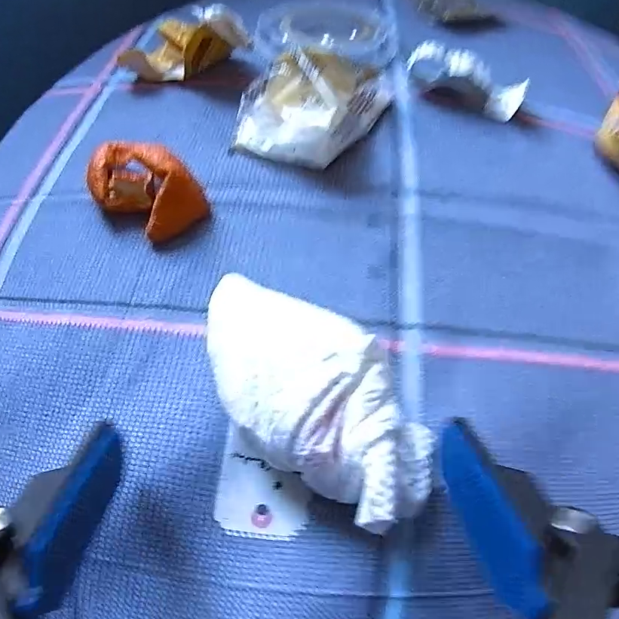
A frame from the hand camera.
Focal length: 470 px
Prompt: Does the width of the white tissue located at (x=301, y=378) exceed 0.099 m?
Options: No | Yes
Response: No

Prompt: What is the real-world size of the white tissue located at (x=301, y=378) at its longest?
Options: 0.016 m | 0.034 m | 0.162 m | 0.074 m
Response: 0.074 m

Prompt: camera to the crushed pale wrapper located at (x=314, y=102) distance pls
Options: 0.181 m | 0.120 m
Response: 0.181 m

Prompt: Where along the depth axis is the white tissue located at (x=301, y=378), counting from the camera?
Options: 0.112 m | 0.244 m
Response: 0.112 m

